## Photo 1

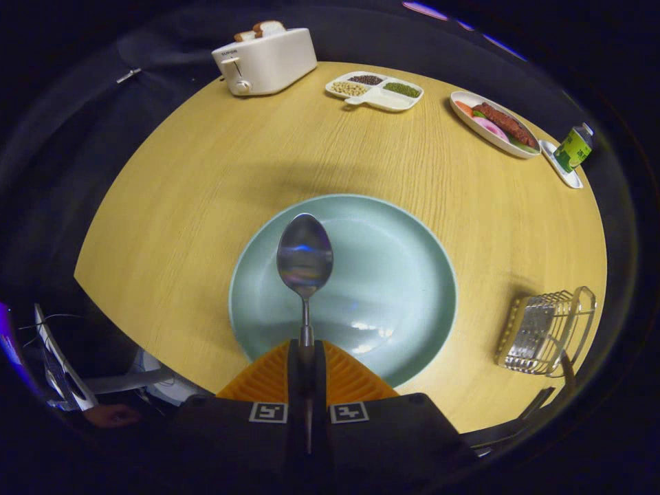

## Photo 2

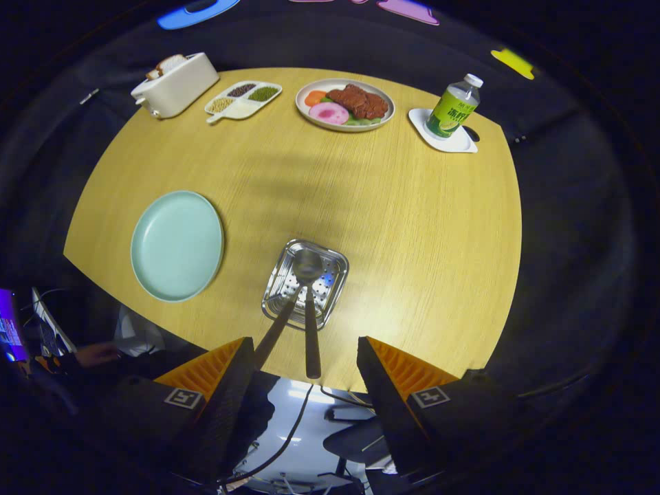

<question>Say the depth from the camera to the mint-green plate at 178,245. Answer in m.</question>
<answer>It's roughly 0.331 m from the lens.</answer>
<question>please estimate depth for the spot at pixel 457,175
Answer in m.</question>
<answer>The camera is 0.365 m from the spot at pixel 457,175.</answer>
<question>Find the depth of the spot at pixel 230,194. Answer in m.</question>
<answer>The depth is 0.353 m.</answer>
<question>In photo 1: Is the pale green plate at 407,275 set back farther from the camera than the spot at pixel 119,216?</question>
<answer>nope</answer>
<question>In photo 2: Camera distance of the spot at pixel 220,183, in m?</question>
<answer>Estimated at 0.357 m.</answer>
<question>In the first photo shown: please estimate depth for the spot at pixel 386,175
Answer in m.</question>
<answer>I'd estimate 0.255 m.</answer>
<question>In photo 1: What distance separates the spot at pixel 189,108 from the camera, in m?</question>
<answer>Approximately 0.361 m.</answer>
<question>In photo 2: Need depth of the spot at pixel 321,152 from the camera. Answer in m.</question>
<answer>Close to 0.368 m.</answer>
